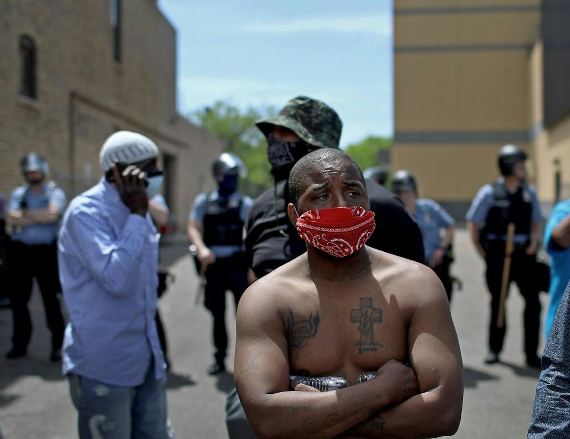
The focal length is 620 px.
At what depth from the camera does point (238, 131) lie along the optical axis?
58312 mm

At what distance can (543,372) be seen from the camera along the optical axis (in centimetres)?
199

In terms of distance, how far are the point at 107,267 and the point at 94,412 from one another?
70cm

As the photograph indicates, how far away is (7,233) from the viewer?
973 centimetres

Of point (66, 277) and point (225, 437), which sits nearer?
point (66, 277)

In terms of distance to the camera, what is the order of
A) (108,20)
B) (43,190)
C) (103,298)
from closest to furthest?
1. (103,298)
2. (43,190)
3. (108,20)

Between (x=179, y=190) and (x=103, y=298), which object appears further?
(x=179, y=190)

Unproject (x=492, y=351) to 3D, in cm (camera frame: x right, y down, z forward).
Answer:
(226, 143, 674)

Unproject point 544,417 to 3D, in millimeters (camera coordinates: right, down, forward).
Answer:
(798, 610, 1908)

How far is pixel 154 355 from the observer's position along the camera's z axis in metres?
3.23

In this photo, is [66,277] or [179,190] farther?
[179,190]

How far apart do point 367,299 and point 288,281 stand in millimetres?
268

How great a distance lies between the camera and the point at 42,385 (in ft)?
19.6

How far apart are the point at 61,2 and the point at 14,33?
280 centimetres

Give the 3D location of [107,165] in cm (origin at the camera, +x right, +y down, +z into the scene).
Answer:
(-92, -28, 322)

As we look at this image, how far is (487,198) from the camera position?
6.92m

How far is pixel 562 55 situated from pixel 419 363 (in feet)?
75.8

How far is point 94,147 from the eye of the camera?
18.2 meters

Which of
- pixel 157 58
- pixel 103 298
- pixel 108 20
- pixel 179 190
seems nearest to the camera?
pixel 103 298

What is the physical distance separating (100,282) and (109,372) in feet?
1.42

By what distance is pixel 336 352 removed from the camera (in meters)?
1.97

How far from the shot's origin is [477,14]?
29.8 m

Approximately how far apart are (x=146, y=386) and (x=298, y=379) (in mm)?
1549
